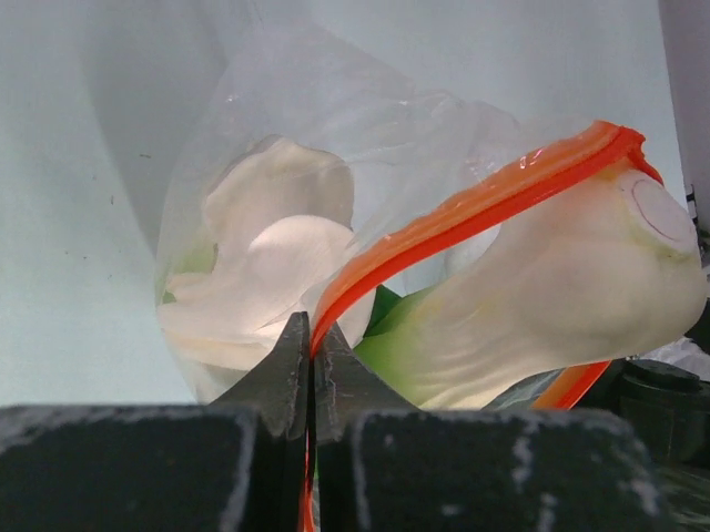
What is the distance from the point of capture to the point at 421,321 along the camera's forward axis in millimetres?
156

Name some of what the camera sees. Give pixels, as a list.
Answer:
- zipper [468, 208]

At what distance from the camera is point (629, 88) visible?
51.7 centimetres

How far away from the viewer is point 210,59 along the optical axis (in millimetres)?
332

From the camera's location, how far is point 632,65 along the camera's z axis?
0.517 metres

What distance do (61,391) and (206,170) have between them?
0.587ft

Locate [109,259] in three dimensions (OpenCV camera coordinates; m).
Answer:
(-0.166, -0.004, 0.309)

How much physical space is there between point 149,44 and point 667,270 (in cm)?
32.5

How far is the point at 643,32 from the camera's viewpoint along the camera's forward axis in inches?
20.59

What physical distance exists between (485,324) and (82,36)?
311 mm

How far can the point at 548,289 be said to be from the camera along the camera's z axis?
13.7cm

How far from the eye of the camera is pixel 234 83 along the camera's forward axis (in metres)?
0.340

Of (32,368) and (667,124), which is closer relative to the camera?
(32,368)

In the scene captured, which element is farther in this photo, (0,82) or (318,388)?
(0,82)

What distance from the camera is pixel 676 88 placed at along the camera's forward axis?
2.000 ft

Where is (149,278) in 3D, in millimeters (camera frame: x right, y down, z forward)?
(-143, 9, 321)

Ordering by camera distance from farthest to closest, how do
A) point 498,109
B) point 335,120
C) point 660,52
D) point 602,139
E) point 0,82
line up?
point 660,52 > point 498,109 > point 335,120 > point 0,82 > point 602,139

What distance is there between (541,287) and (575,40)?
17.44 inches
